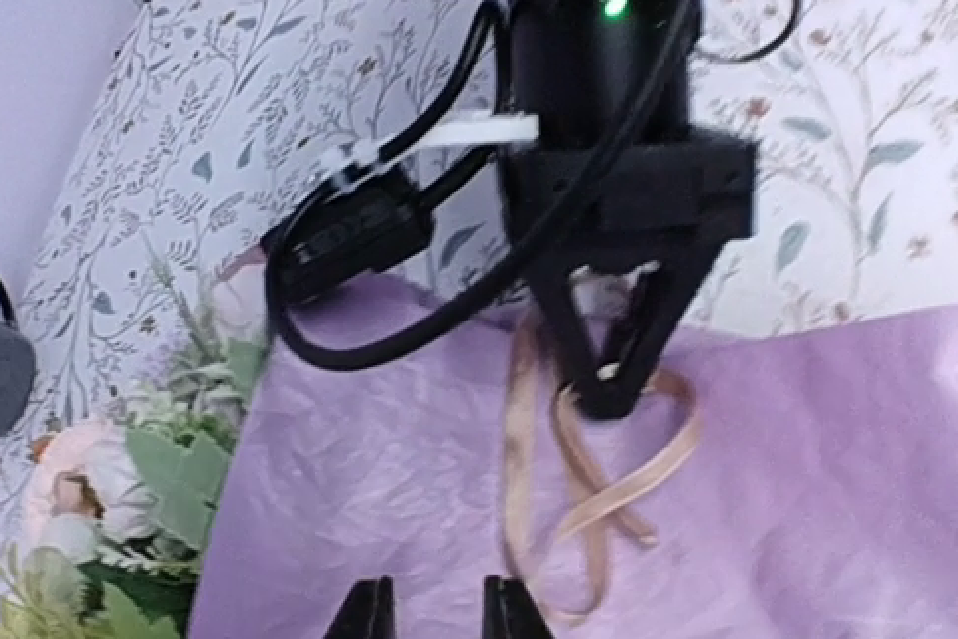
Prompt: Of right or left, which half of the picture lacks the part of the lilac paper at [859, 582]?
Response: left

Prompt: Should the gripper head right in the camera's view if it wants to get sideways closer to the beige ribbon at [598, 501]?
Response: yes

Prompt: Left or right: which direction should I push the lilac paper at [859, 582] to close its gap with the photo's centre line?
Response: left

